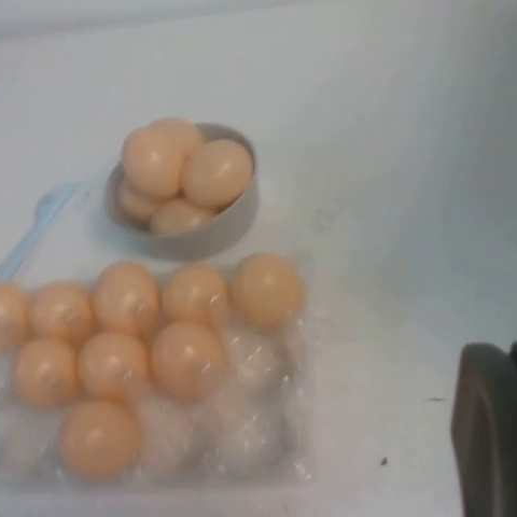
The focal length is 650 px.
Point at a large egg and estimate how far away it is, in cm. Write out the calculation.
Location: (100, 438)
Edge pixels: (59, 441), (140, 441)
Apparent span = 140 − 59 = 81 px
Physical span ≈ 4.3 cm
Depth = focal length × physical span ÷ apparent span = 650 × 4.3 ÷ 81 = 34.5 cm
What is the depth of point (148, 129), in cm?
45.5
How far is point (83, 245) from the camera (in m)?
0.530
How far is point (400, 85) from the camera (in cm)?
54.0
